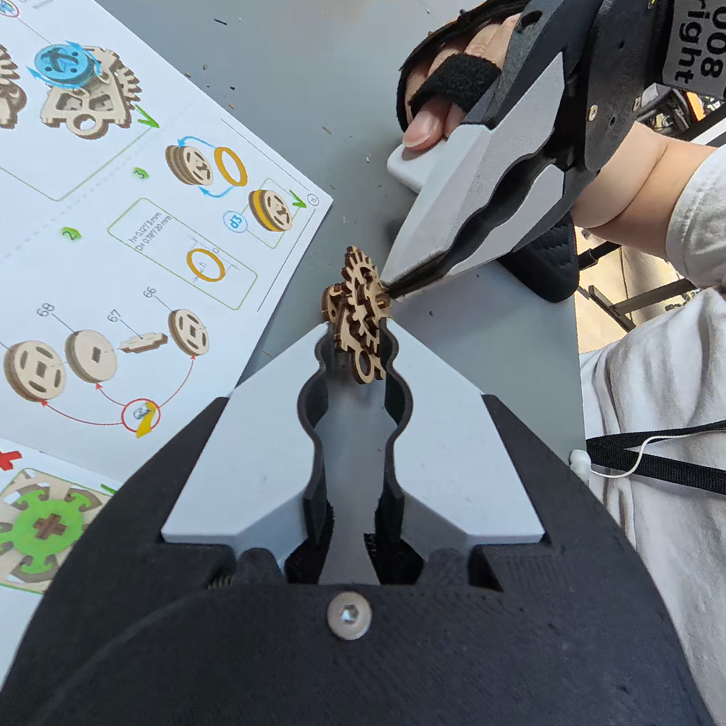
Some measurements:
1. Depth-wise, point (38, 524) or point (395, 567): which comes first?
point (38, 524)
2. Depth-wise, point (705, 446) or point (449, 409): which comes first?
point (449, 409)
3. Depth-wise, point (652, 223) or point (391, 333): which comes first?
point (391, 333)
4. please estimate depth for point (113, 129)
approx. 13 centimetres
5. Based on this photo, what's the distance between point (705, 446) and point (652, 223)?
approx. 21 centimetres
